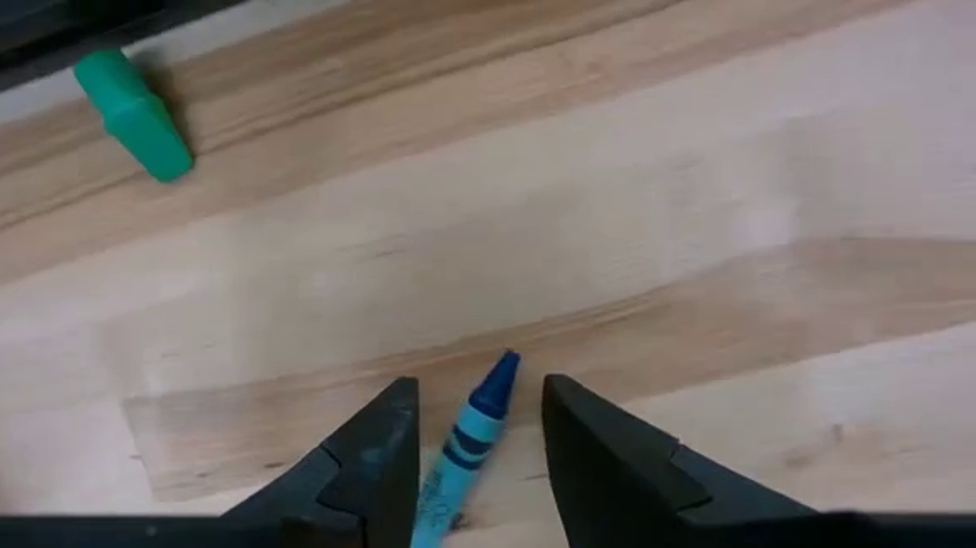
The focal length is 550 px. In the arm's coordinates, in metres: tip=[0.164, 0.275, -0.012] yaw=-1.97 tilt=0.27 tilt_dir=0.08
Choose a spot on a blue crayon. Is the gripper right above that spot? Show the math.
Blue crayon: at (467, 445)
Going straight down, the gripper lands at: (487, 405)
Error right in the image ≈ -0.003 m
Error up in the image ≈ -0.006 m
Image right, in the arm's axes = (cos(yaw), sin(yaw)) = (cos(-1.97), sin(-1.97)) = (-0.389, -0.921)
Image up, in the arm's axes = (-sin(yaw), cos(yaw)) = (0.921, -0.389)
Move = error right × image right + error up × image up = -0.003 × (-0.389, -0.921) + (-0.006) × (0.921, -0.389) = (-0.004, 0.005) m
Target = tip + move = (0.164, 0.275) + (-0.004, 0.005) = (0.160, 0.280) m
Distance to move = √((-0.004)² + 0.005²) = 0.006 m
Lined up (within 0.02 m)? 0.006 < 0.02, so yes
